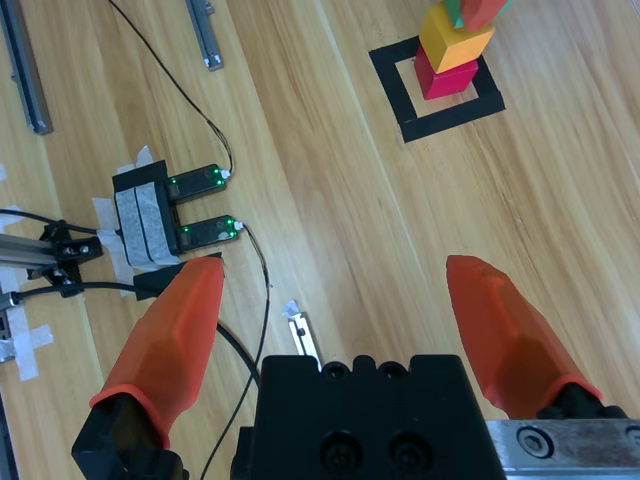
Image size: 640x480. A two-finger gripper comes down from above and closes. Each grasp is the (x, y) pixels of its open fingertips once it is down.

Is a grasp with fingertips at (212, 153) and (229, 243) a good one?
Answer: No

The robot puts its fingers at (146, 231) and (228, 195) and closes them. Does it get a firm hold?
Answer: No

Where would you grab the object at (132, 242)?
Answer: [[169, 172], [193, 259]]

